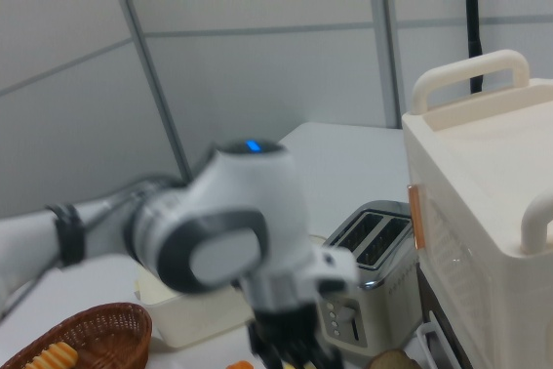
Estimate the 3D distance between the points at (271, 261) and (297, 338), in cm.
10.8
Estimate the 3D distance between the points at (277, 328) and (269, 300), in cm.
4.3
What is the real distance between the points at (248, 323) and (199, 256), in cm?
22.5
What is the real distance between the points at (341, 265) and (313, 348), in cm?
10.9
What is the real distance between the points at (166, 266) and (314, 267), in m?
0.163
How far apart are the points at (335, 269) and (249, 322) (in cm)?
16.6
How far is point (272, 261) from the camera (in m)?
0.606
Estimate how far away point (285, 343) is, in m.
0.662
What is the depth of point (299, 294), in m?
0.628
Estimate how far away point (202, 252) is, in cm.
53.8
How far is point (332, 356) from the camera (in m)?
0.658
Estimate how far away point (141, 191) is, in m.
0.601
